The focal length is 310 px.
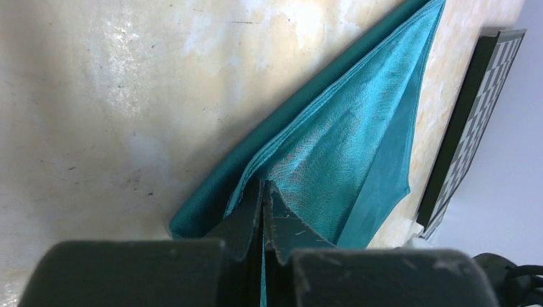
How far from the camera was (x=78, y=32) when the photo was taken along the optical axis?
0.074 m

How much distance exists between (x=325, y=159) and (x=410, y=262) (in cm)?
15.6

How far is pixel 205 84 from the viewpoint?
4.30 inches

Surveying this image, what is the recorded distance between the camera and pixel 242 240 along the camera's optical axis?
7.9 cm

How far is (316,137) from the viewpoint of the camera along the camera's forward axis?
170 millimetres

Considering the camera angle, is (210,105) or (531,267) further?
(531,267)

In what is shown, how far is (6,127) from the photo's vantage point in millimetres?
70

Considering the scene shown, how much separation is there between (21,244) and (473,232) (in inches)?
36.49

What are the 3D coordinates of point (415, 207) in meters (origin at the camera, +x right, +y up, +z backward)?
(0.230, -0.087, -0.499)

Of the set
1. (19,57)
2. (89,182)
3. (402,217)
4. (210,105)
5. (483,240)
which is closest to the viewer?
(19,57)

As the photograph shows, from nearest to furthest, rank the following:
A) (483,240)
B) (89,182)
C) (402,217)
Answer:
(89,182)
(402,217)
(483,240)

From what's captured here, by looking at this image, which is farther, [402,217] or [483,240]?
[483,240]

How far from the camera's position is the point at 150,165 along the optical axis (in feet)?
0.341

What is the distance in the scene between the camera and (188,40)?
0.098 metres

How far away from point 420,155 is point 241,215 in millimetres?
356

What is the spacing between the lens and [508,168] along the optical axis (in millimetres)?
696

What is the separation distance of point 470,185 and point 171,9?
853 millimetres

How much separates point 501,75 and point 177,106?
0.629 metres

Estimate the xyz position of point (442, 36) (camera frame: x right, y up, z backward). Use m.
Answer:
(0.159, 0.109, -0.288)

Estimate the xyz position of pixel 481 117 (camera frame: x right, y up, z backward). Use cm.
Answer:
(37.0, 6.3, -54.8)

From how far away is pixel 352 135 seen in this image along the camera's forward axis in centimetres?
20.1

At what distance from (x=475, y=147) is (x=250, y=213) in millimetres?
689

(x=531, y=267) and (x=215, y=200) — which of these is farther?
(x=531, y=267)
